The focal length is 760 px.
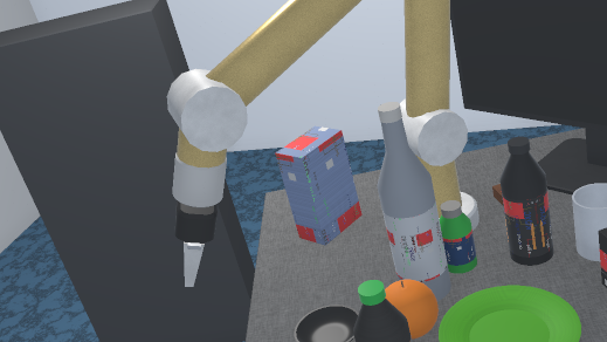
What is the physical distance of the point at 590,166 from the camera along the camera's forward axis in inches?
51.14

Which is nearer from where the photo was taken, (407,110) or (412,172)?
(412,172)

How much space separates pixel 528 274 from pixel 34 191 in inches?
63.77

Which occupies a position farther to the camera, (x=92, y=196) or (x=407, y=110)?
(x=92, y=196)

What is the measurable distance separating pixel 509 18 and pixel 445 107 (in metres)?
0.245

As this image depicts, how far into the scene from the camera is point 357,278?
119.4 cm

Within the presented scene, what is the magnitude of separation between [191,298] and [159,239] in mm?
236

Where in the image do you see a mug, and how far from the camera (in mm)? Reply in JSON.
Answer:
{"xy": [595, 217], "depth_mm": 1053}

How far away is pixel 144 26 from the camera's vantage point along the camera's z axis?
6.622 feet

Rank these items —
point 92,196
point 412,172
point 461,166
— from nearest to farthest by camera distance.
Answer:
1. point 412,172
2. point 461,166
3. point 92,196

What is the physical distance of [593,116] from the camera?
1.246 meters

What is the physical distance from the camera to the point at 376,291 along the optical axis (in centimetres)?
84.1

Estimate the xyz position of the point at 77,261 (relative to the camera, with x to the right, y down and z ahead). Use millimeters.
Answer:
(-707, 284, 2370)

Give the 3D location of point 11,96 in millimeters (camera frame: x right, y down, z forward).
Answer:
(-815, -207, 2119)

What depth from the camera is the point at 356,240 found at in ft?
4.236

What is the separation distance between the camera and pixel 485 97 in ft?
4.592

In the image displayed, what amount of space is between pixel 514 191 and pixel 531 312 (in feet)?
0.555

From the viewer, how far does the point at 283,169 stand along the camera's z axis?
4.174 feet
